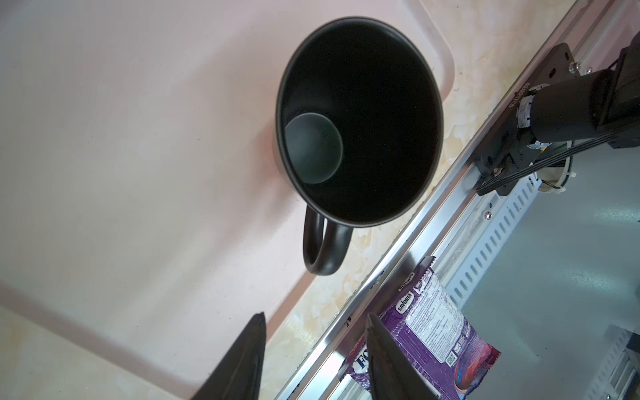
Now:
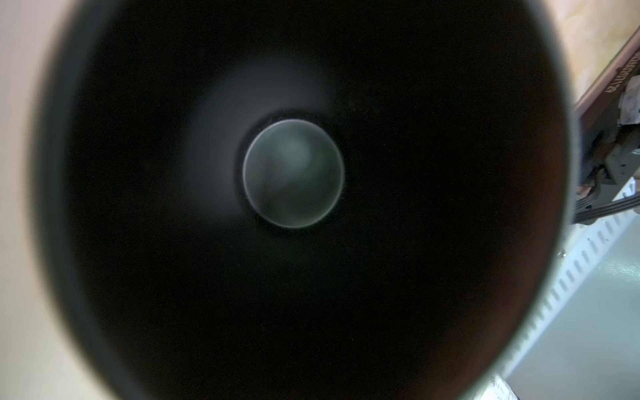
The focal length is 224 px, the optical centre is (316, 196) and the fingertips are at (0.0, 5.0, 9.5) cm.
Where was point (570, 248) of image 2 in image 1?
[495, 213]
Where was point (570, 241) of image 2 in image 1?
[494, 208]
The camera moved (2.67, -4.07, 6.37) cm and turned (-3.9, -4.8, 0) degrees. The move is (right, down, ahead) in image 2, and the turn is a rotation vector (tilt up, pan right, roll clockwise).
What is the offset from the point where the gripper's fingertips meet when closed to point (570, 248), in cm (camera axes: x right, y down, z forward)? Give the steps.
In image 1: (495, 213)
Lens distortion: small
Corrected for the turn = (495, 213) rotated by (3.9, 4.8, 0) degrees = (527, 198)
Parallax in y = 198 - 248 = -50 px
Pixels from centre = 198 - 196 = 2 px
Depth = (focal length · move down - pixels from centre · move ahead) / parallax = (224 · (-4.07) - 2 · 6.37) / (-50) = (-911.68 - 12.74) / (-50) = -924.42 / (-50) = 18.5 cm
Right of the camera ≈ 21.0 cm
Down from the camera ≈ 4.1 cm
From the fingertips = (right, down, depth) - fingertips = (21.0, 4.1, 18.5) - (0.0, 5.0, 9.5) = (21.0, -0.9, 9.0) cm
Between the fingers? no
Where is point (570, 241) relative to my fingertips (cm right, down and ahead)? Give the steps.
In image 1: (494, 208)
Lens distortion: small
Corrected for the turn = (494, 208) rotated by (3.9, 4.8, 0) degrees = (527, 193)
Parallax in y = 193 - 241 = -48 px
Pixels from centre = 193 - 196 = -3 px
Depth = (focal length · move down - pixels from centre · move ahead) / parallax = (224 · (-4.07) - (-3) · 6.37) / (-48) = (-911.68 - (-19.11)) / (-48) = -892.57 / (-48) = 18.6 cm
Right of the camera ≈ 21.2 cm
Down from the camera ≈ 3.5 cm
From the fingertips = (right, down, depth) - fingertips = (21.2, 3.5, 18.6) - (0.0, 5.0, 9.5) = (21.2, -1.5, 9.1) cm
Between the fingers? no
